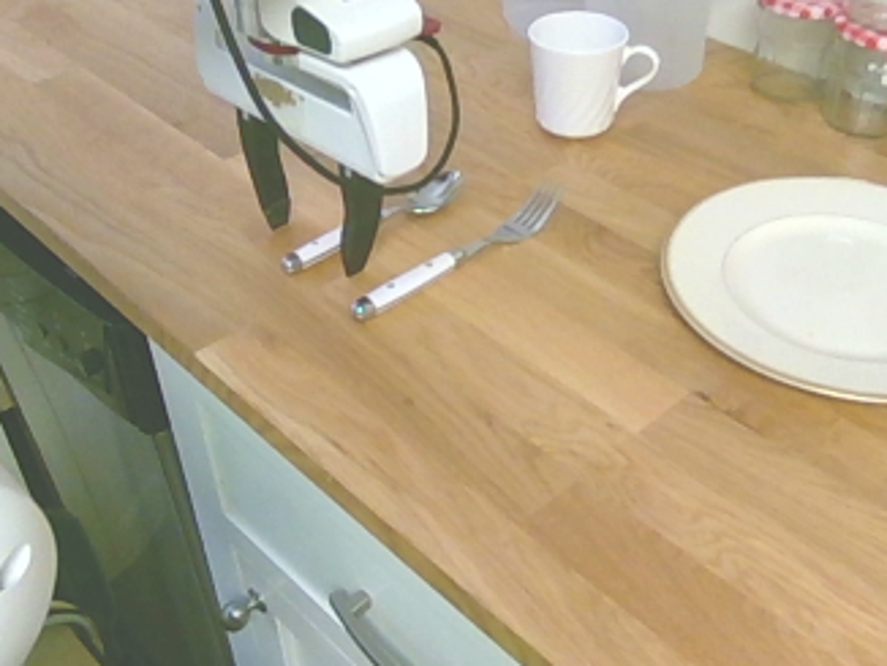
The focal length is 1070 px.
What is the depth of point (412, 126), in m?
0.65
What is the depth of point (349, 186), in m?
0.69
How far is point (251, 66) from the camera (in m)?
0.70
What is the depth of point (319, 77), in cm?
65.4
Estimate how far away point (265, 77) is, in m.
0.69
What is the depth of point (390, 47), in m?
0.62
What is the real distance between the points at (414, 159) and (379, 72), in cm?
6.1
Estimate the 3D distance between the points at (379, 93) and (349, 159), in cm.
6.1
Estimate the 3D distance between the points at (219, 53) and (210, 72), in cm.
2.3
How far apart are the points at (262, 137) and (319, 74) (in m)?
0.11
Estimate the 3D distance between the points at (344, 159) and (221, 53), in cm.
12.0
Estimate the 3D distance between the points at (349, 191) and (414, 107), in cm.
8.4
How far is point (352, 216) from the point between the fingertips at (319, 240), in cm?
7.4
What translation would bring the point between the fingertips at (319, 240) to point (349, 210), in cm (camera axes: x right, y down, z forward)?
3.2, -1.5, -6.5
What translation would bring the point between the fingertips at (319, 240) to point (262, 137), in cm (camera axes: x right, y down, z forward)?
-3.4, -7.0, -2.9
